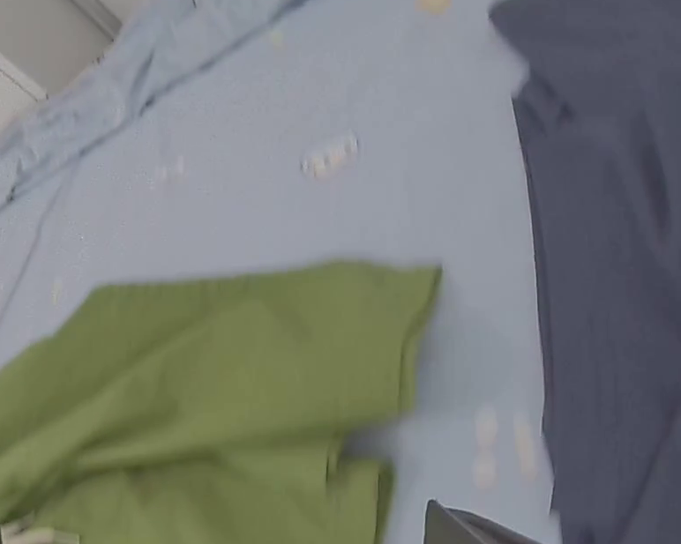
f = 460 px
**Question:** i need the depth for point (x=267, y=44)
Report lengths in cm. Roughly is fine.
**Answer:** 55 cm

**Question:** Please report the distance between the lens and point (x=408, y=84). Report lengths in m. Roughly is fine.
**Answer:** 0.37 m

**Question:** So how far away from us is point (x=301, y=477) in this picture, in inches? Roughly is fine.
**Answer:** 8 in

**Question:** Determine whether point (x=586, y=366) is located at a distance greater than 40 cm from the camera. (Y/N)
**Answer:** N

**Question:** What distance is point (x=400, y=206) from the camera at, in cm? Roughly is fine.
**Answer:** 30 cm

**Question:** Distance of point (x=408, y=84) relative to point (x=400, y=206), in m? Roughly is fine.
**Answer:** 0.13 m

